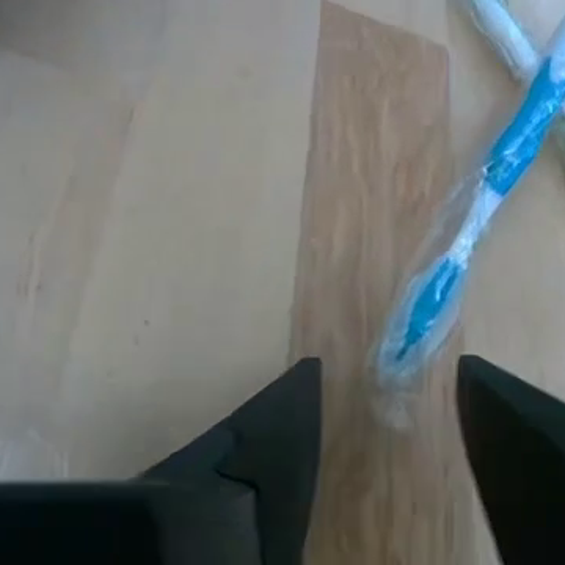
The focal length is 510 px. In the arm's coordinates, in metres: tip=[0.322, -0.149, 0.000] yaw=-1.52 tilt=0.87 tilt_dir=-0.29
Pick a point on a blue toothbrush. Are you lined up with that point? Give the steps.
Blue toothbrush: at (495, 187)
Going straight down, the gripper lands at: (375, 387)
Offset right in the image ≈ 0.034 m
Offset up in the image ≈ 0.058 m
Image right, in the arm's axes = (cos(yaw), sin(yaw)) = (cos(-1.52), sin(-1.52)) = (0.051, -0.999)
Image up, in the arm's axes = (-sin(yaw), cos(yaw)) = (0.999, 0.051)
Move = offset right × image right + offset up × image up = 0.034 × (0.051, -0.999) + 0.058 × (0.999, 0.051) = (0.060, -0.031) m
Target = tip + move = (0.322, -0.149) + (0.060, -0.031) = (0.382, -0.180) m
Distance to move = √(0.060² + (-0.031)²) = 0.068 m
Lined up (within 0.02 m)? 0.068 ≥ 0.02, so no
